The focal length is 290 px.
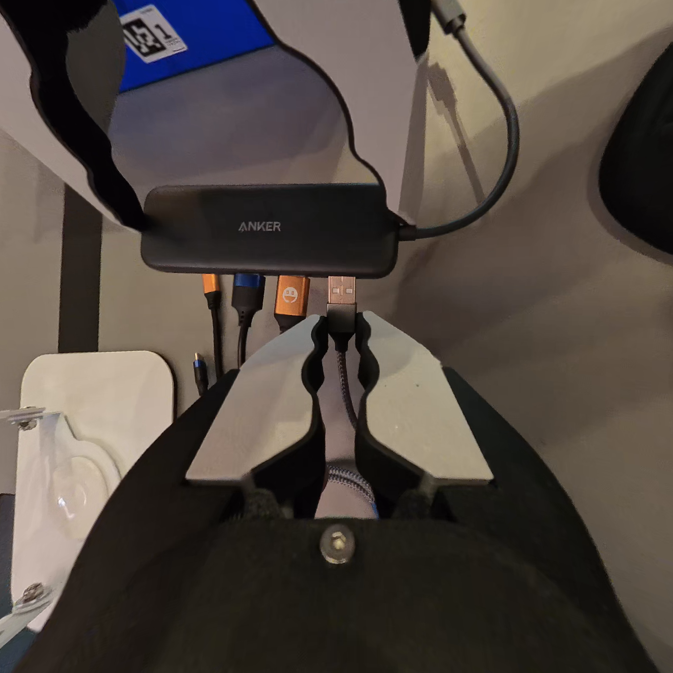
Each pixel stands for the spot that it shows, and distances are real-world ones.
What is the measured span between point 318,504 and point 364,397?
141 millimetres

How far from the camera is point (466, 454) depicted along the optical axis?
2.60 inches

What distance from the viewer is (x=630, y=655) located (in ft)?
0.130

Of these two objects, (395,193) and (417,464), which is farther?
(395,193)

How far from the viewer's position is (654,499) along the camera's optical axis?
14.0cm

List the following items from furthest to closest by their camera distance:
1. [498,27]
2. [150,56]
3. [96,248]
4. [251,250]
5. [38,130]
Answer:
[96,248]
[150,56]
[498,27]
[251,250]
[38,130]

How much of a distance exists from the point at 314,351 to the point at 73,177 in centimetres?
10.4

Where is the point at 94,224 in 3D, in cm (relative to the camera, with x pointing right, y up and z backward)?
(-21.2, 9.8, -26.1)

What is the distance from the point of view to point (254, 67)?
0.225 m

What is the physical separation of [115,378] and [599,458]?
0.327 meters

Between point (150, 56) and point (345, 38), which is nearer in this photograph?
point (345, 38)

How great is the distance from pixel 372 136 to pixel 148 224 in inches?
4.42

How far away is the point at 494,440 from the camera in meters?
0.069

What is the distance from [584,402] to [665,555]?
78mm

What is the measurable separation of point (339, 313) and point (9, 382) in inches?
13.56

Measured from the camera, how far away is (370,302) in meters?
0.188

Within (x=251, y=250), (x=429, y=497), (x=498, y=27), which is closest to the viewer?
(x=429, y=497)

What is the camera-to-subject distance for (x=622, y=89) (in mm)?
158

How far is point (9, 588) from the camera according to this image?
25.8 centimetres

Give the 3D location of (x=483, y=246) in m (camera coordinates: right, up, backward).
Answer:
(0.087, 0.053, -0.172)

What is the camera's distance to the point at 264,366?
94 mm

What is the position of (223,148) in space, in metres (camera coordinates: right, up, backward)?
(-0.086, 0.144, -0.228)

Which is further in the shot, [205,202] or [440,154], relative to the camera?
[440,154]
